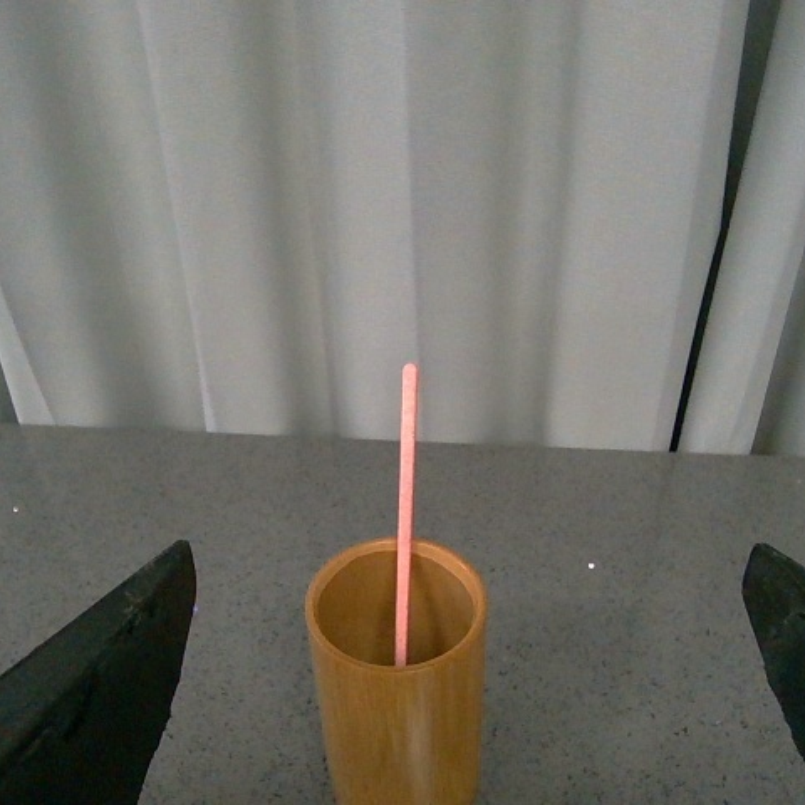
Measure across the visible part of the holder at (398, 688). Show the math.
True span ≈ 7.3 cm
Edge pixels: (314, 670), (483, 670)
Apparent span = 483 - 314 = 169 px
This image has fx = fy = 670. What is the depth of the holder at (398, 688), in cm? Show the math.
Distance from the camera = focal length × true span / apparent span = 670 × 7.3 / 169 = 28.9 cm
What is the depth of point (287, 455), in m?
0.639
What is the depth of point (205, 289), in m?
0.592
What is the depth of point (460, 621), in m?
0.315
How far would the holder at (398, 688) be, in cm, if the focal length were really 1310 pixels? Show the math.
Distance from the camera = focal length × true span / apparent span = 1310 × 7.3 / 169 = 56.6 cm
